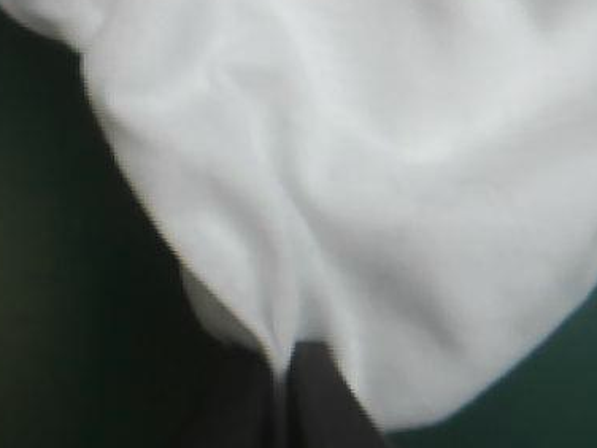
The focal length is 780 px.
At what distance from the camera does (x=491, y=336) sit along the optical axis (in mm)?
127

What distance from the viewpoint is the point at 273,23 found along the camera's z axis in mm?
131

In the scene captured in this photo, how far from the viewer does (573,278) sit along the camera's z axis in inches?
5.38

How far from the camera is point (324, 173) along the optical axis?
124mm

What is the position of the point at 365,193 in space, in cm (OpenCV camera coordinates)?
(1.1, -0.5, 12.4)

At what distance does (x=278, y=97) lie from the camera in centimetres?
12.8

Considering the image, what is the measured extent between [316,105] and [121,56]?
32 millimetres

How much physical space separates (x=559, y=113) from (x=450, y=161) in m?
0.021

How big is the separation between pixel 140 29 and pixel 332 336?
5.6 centimetres

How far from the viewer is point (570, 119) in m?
0.133

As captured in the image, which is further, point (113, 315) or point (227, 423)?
point (113, 315)

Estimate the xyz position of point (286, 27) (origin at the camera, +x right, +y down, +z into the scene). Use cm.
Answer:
(-0.2, -3.3, 13.2)

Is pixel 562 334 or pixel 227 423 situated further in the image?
pixel 562 334

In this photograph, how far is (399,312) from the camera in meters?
0.124

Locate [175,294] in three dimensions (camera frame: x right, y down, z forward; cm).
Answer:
(-2.4, 1.4, 15.4)

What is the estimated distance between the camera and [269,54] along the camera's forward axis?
0.130 meters

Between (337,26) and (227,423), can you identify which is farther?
(337,26)

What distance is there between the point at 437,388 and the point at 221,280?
4.1 centimetres

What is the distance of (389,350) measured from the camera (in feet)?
0.411

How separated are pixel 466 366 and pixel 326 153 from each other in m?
0.041

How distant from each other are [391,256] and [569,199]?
32 mm
